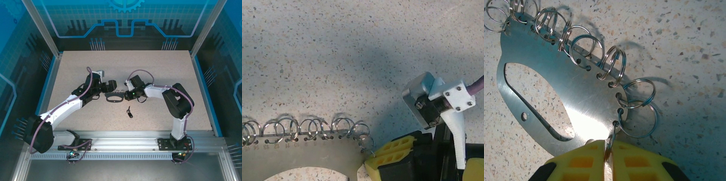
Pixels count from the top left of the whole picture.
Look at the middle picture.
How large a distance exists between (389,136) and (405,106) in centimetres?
5.5

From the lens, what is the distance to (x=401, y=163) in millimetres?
220

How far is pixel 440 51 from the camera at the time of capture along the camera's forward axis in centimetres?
42.1

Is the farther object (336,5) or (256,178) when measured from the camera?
(336,5)

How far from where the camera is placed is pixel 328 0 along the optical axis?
1.071ft

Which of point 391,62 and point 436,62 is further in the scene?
point 436,62

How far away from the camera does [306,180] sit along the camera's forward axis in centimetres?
23.9

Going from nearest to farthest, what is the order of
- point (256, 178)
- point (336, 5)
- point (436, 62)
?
point (256, 178)
point (336, 5)
point (436, 62)

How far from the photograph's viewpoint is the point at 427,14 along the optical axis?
43.8 centimetres

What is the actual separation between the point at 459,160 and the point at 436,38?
0.277 m

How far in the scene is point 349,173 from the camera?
0.871 feet

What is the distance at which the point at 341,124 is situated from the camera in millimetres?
280

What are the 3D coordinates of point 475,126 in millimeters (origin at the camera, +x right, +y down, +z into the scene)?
(187, 61, 405)

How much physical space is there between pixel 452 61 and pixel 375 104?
0.200m

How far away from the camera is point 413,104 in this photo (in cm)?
20.3

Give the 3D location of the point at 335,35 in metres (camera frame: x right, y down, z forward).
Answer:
(-0.037, -0.075, 0.315)

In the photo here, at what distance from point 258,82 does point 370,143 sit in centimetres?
15.0

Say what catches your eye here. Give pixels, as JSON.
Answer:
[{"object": "keyring", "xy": [298, 165]}]
